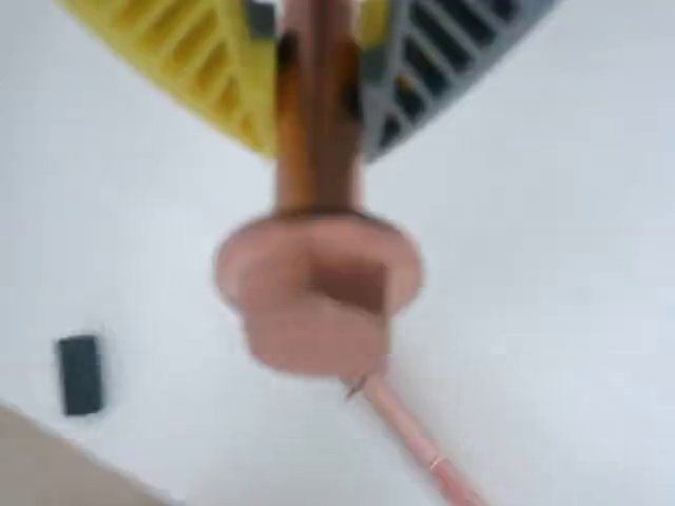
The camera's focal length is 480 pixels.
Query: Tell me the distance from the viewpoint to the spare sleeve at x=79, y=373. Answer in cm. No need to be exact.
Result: 30 cm, roughly.
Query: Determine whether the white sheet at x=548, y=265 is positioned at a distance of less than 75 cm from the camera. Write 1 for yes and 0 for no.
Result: 1
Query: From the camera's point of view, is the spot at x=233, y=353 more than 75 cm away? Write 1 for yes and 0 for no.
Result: 0
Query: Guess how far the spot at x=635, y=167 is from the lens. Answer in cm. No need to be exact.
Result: Somewhere near 38 cm.
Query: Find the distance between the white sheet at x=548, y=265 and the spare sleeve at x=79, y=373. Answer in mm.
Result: Around 362 mm.
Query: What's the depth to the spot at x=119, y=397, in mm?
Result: Around 304 mm.
